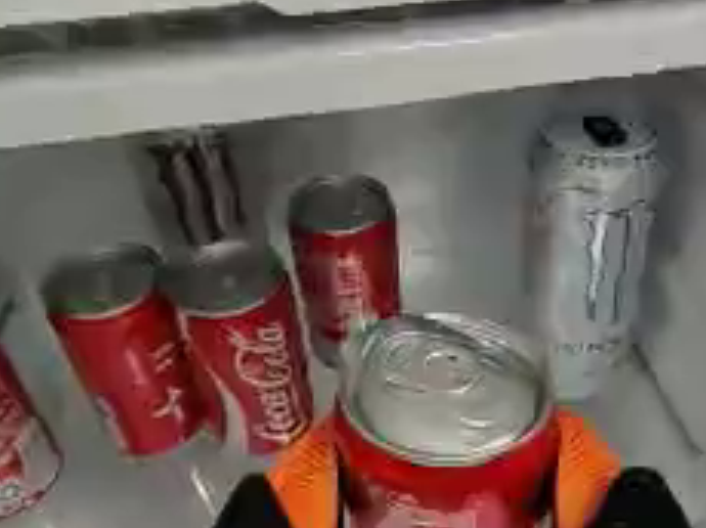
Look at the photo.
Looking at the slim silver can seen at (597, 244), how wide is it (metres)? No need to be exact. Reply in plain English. The width of the slim silver can seen at (597, 244) is 0.05 metres.
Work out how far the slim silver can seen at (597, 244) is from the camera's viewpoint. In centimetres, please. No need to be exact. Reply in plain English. Measured from the camera, the slim silver can seen at (597, 244) is 34 centimetres away.
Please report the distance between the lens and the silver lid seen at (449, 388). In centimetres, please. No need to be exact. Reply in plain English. The silver lid seen at (449, 388) sits 18 centimetres from the camera.
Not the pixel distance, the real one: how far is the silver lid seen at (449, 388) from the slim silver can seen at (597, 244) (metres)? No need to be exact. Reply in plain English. Taking depth into account, the silver lid seen at (449, 388) and the slim silver can seen at (597, 244) are 0.19 metres apart.
